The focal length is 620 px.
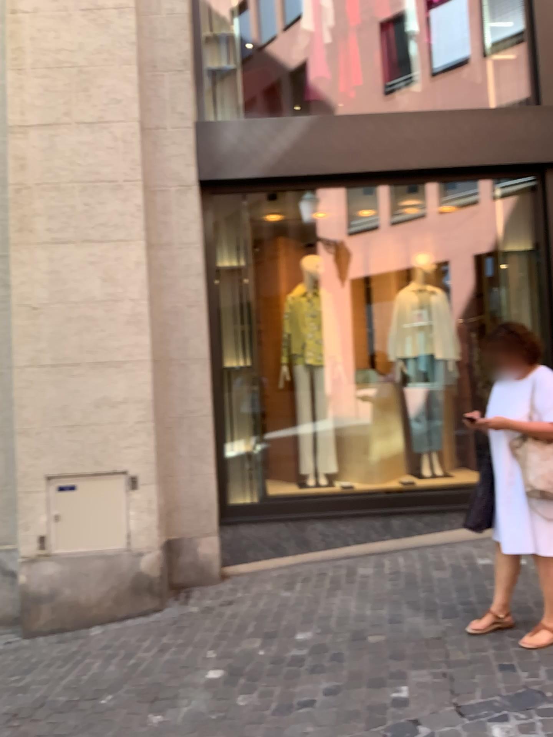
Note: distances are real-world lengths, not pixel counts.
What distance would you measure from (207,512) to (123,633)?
3.42 ft

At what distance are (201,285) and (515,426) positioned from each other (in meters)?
2.55

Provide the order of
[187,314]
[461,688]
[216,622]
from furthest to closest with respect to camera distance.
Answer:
[187,314] → [216,622] → [461,688]

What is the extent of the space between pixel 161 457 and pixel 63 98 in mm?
2701

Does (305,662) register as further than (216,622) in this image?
No

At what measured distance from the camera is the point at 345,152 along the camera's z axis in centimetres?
485

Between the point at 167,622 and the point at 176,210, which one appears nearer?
the point at 167,622

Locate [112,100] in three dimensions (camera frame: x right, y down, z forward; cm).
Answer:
(-120, -192, 451)

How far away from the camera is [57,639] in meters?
4.04

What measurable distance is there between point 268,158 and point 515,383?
266 centimetres

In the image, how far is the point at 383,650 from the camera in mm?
3207

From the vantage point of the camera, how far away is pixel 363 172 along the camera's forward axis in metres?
4.82

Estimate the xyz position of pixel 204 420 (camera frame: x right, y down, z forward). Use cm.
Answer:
(-54, 40, 463)

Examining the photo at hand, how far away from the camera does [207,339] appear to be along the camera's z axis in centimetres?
464

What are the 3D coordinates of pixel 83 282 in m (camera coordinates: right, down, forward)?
(-1.37, -0.59, 4.40)

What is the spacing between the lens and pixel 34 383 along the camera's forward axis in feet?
14.3

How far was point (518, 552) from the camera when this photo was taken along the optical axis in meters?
2.92

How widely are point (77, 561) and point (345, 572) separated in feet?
6.08

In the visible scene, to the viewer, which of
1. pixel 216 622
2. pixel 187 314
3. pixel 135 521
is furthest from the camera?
pixel 187 314

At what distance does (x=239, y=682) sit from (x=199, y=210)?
10.4ft

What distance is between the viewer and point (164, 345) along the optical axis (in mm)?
4598

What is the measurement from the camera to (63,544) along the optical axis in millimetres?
4297

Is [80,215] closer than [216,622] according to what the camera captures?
No
